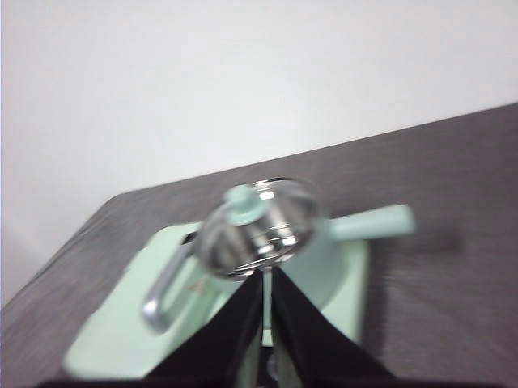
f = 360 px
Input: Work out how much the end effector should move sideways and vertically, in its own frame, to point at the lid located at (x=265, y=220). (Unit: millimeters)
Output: It's 1 millimetre to the left and 102 millimetres down in the gripper's frame.
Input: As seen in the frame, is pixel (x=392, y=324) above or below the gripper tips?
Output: In the frame, pixel (x=392, y=324) is below the gripper tips.
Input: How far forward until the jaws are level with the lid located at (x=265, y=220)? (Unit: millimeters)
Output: 261 millimetres.
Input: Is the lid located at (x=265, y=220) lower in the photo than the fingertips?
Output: No.
